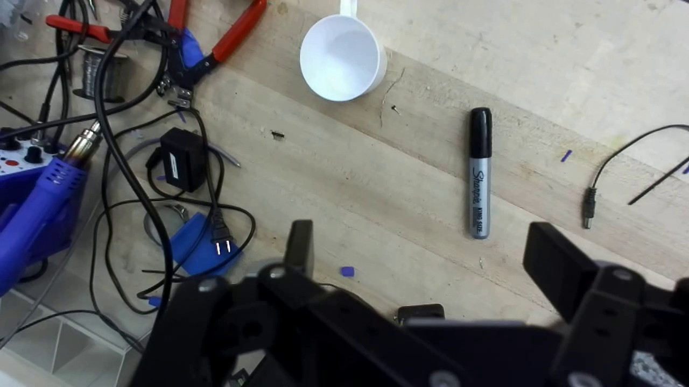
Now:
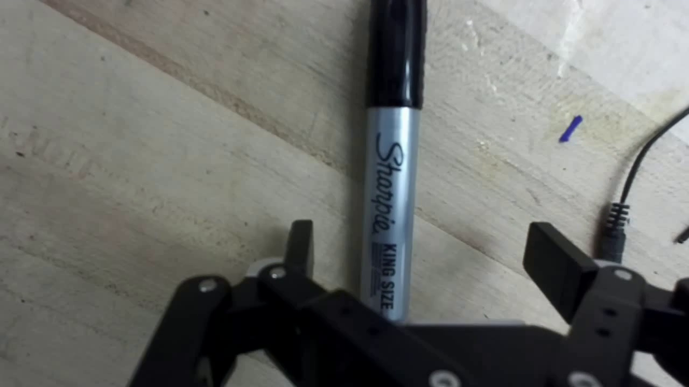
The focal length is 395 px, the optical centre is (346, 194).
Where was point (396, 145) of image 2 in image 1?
[480, 172]
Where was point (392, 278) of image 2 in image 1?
[481, 220]
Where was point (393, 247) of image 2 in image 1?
[480, 209]
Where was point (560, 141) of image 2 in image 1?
[561, 161]
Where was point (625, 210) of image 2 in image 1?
[594, 191]
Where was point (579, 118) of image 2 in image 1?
[570, 150]
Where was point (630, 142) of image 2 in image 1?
[599, 159]
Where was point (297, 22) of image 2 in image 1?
[441, 124]
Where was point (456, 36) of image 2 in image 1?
[508, 122]
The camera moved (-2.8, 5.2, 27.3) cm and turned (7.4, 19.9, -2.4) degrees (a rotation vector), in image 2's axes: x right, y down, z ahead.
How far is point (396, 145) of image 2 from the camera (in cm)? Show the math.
In image 1: (480, 172)
Lens distortion: small
With the camera's turn undone = (480, 172) rotated by (-7.4, -19.9, 2.4) degrees = (338, 226)
Shift in y = 226 − 145 = 81 px
Pixels from centre = 226 − 194 = 32 px
Depth = (focal length × move down − pixels from centre × move ahead) ÷ shift = (395 × 5.2 − 32 × 27.3) ÷ 81 = (2054 − 873.6) ÷ 81 = 1180.4 ÷ 81 = 14.6 cm
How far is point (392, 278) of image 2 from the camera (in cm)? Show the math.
In image 1: (481, 220)
Lens distortion: small
With the camera's turn undone = (481, 220) rotated by (-7.4, -19.9, 2.4) degrees = (338, 272)
Shift in x = 338 − 392 = -54 px
Pixels from centre = 338 − 346 = -8 px
Depth = (focal length × move right − pixels from centre × move ahead) ÷ shift = (395 × (-2.8) − (-8) × 27.3) ÷ (-54) = (-1106 − (-218.4)) ÷ (-54) = -887.6 ÷ (-54) = 16.4 cm
